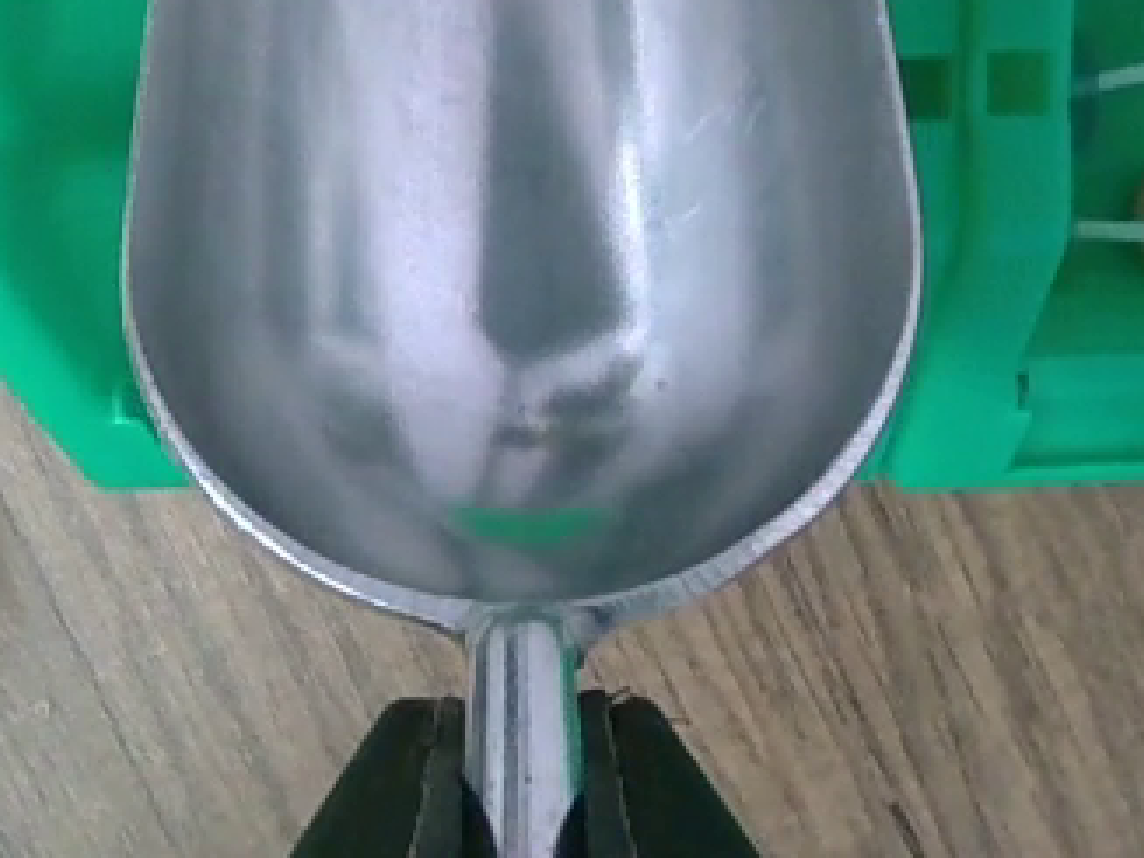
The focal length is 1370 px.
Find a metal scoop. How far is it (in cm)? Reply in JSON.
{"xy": [523, 75], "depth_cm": 10.7}
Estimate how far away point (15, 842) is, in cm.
25.6
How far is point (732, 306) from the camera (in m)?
0.099
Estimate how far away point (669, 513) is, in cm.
9.1
